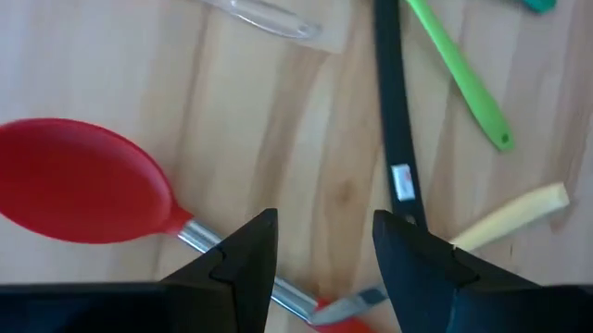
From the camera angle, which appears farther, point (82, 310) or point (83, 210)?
point (83, 210)

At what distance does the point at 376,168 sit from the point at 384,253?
5.31 inches

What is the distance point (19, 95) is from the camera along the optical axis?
19.7cm

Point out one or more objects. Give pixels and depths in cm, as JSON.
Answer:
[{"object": "metal handle", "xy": [200, 238], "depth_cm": 20.1}, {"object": "black-handled utensil", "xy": [398, 139], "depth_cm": 21.8}]

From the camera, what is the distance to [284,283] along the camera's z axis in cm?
20.8

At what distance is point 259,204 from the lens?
0.216 m

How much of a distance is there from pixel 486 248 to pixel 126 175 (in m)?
0.264

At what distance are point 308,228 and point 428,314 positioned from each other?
0.153 metres

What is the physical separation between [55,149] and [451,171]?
25.8cm

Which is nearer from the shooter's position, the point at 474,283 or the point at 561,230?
the point at 474,283

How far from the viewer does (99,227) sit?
0.593 ft

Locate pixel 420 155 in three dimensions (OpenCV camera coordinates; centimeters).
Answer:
(9.2, -1.0, 22.7)

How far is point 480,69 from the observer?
0.229 meters

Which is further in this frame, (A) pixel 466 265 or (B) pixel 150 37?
(B) pixel 150 37

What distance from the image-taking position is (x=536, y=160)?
23.7 cm

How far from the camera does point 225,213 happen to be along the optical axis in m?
0.214

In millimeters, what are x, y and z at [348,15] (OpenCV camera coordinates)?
(36, -113, 218)

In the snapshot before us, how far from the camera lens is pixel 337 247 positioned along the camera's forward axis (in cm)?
22.3
